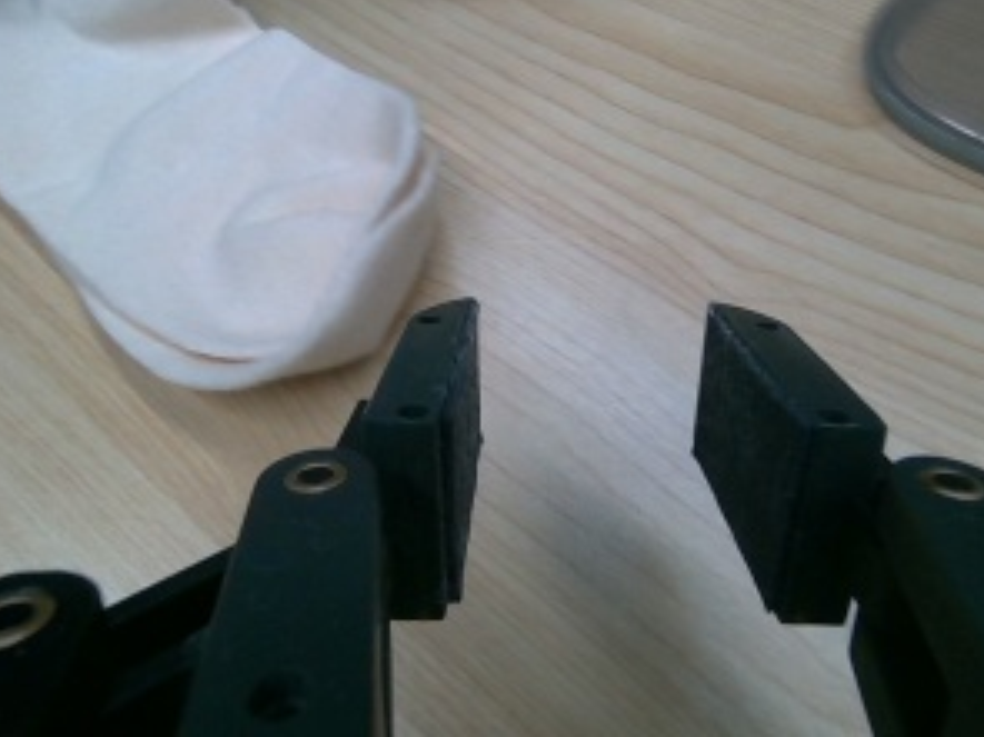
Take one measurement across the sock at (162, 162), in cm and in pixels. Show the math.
Actual size ≈ 7.7 cm
Opposite edges: (64, 267), (286, 31)
Size in pixels = sqrt((286 - 64)^2 + (267 - 31)^2) = 324 px
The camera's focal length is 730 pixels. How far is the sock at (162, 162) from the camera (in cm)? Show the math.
Distance = focal length * actual size / size in pixels = 730 * 7.7 / 324 = 17.3 cm
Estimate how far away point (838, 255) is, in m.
0.158
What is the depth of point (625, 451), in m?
0.136
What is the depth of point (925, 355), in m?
0.144
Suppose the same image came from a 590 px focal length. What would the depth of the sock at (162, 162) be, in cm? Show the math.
Distance = focal length * actual size / size in pixels = 590 * 7.7 / 324 = 14.0 cm
